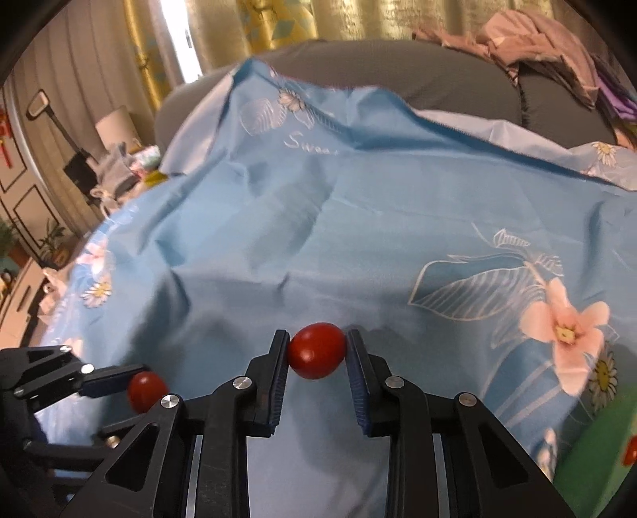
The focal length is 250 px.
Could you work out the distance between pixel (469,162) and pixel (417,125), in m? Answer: Approximately 0.094m
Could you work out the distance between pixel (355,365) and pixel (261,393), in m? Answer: Approximately 0.040m
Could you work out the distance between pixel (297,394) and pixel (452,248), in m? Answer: Approximately 0.161m
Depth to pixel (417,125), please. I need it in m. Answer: Approximately 0.295m
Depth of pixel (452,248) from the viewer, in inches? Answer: Approximately 7.1in
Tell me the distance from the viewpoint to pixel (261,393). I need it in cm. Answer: Approximately 7.6cm
